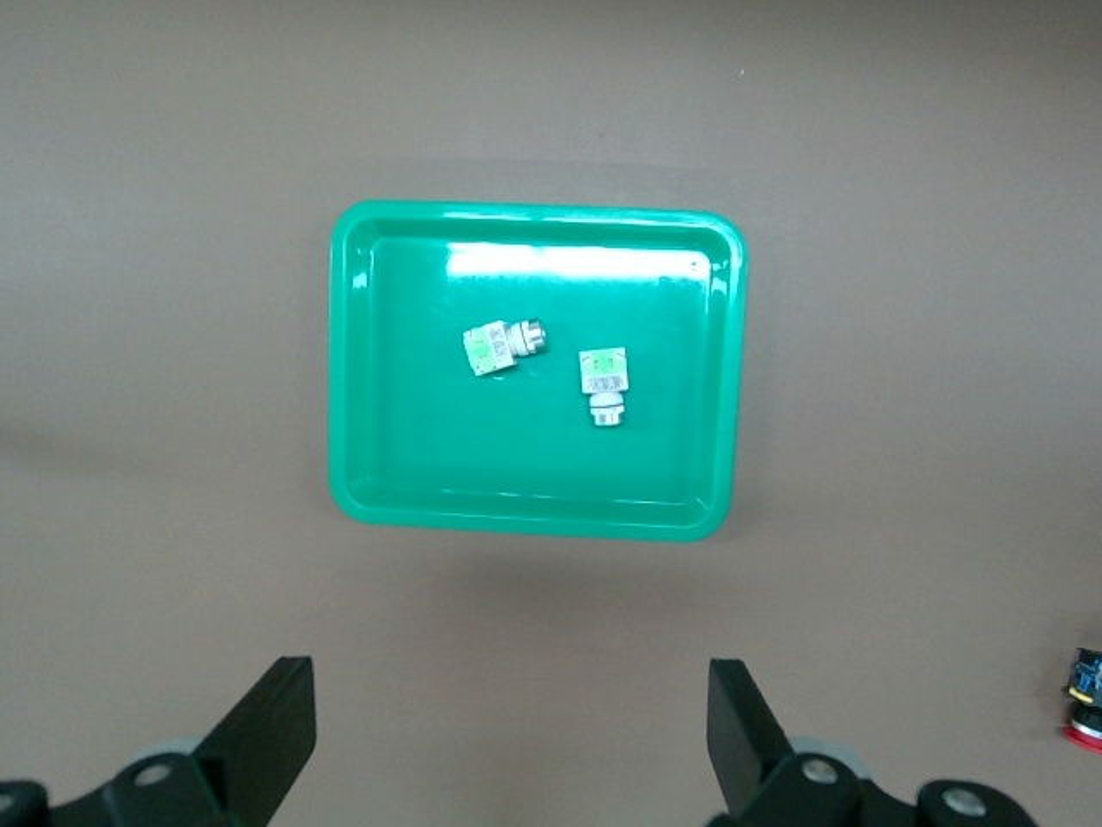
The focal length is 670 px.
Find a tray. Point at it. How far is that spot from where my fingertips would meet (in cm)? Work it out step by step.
Where the fingertips would meet: at (514, 673), depth ≈ 16.4 cm
Tray: at (438, 447), depth ≈ 57.8 cm
Forward = object depth - fingertip depth = 57.8 - 16.4 = 41.4 cm
Right of the fingertips ≈ -9.2 cm
Down from the fingertips ≈ -4.0 cm
Total distance = sqrt(forward^2 + right^2 + down^2) = sqrt(41.4^2 + (-9.2)^2 + (-4.0)^2) = 42.6 cm
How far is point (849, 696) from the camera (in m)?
0.58
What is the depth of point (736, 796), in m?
0.12
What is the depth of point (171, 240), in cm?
57.0
